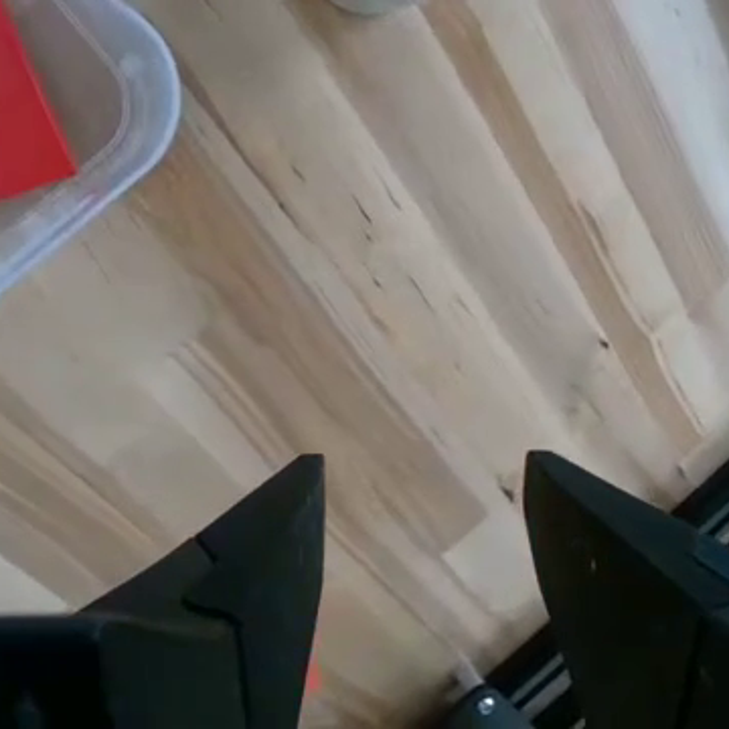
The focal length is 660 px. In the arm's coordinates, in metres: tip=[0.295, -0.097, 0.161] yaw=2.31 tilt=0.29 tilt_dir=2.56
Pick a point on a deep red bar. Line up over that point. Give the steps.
Deep red bar: pixel (9, 171)
Spot straight below the gripper: (280, 296)
Offset right in the picture ≈ -0.089 m
Offset up in the picture ≈ 0.049 m
Picture right, in the arm's axes = (cos(yaw), sin(yaw)) = (cos(2.31), sin(2.31)) = (-0.674, 0.739)
Picture up, in the arm's axes = (-sin(yaw), cos(yaw)) = (-0.739, -0.674)
Move = offset right × picture right + offset up × picture up = -0.089 × (-0.674, 0.739) + 0.049 × (-0.739, -0.674) = (0.024, -0.099) m
Target = tip + move = (0.295, -0.097) + (0.024, -0.099) = (0.319, -0.196) m
Distance to move = √(0.024² + (-0.099)²) = 0.102 m
Lined up before moving (within 0.02 m)? 0.102 ≥ 0.02, so no
